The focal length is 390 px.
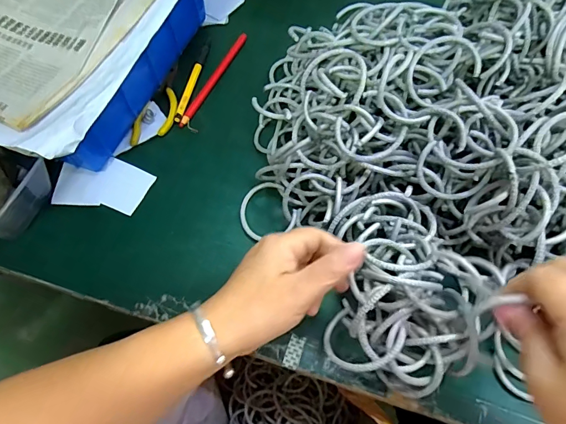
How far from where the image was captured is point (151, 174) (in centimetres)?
41.9

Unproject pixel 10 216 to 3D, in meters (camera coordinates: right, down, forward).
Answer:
(-0.257, 0.005, 0.355)

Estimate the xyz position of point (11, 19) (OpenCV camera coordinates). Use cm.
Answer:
(-27.7, -19.7, 38.6)

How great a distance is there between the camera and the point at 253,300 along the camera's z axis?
251 millimetres

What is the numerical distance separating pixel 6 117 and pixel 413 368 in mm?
384

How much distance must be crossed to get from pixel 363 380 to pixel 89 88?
34.8 cm

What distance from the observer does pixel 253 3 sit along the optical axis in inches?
21.55

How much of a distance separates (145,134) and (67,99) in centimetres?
11.6

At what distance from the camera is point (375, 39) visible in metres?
0.367

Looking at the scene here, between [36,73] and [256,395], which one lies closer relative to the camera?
[36,73]

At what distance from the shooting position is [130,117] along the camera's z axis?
1.409 ft

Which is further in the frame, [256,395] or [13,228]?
[256,395]

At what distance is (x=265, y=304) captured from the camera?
248 millimetres

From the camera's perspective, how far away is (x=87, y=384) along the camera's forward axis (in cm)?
24.2

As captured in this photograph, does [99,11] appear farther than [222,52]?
No

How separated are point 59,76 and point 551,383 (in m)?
0.424

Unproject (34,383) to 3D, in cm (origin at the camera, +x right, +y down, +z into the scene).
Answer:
(-15.8, 10.9, 24.0)

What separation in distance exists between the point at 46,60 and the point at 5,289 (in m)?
0.927

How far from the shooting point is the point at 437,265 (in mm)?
328

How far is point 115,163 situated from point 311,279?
27.6cm

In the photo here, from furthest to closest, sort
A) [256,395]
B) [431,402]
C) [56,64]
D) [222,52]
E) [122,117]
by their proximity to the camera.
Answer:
[256,395] > [222,52] > [122,117] > [56,64] > [431,402]

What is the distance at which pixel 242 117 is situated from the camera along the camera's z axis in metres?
0.452

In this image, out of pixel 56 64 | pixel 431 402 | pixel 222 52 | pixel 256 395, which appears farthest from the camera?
pixel 256 395
